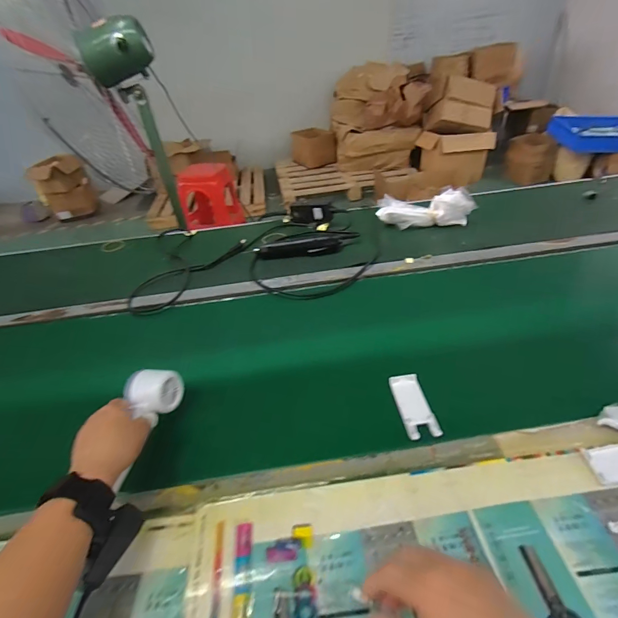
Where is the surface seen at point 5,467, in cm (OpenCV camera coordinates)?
(-93.0, 48.7, 112.1)

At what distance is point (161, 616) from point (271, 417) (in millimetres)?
383

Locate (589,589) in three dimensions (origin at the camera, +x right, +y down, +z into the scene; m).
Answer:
(0.254, 0.254, 0.331)

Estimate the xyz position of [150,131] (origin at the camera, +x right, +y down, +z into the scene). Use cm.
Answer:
(-54.2, -60.5, 124.7)

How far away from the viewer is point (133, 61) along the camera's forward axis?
111.1 cm

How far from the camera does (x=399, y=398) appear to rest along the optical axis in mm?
525

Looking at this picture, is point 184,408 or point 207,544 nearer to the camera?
point 207,544

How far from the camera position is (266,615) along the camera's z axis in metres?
0.34

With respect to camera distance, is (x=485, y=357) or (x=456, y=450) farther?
(x=485, y=357)

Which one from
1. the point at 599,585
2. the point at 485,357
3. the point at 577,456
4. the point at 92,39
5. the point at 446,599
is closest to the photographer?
the point at 446,599

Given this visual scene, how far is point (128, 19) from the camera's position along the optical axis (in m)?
1.06

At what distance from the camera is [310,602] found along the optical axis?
1.136 ft

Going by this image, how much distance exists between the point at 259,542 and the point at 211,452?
0.893 ft

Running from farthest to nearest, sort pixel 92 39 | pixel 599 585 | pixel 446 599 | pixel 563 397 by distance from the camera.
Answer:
pixel 92 39, pixel 563 397, pixel 599 585, pixel 446 599

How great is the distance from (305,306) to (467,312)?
0.34m

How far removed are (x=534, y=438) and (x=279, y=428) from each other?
434 mm

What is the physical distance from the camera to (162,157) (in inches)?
51.34

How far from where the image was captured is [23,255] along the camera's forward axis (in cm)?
96.8

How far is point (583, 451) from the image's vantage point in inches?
16.55

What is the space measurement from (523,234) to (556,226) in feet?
0.28

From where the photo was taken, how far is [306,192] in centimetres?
282.8

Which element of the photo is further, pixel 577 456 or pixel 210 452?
pixel 210 452

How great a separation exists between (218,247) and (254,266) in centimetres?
17.6
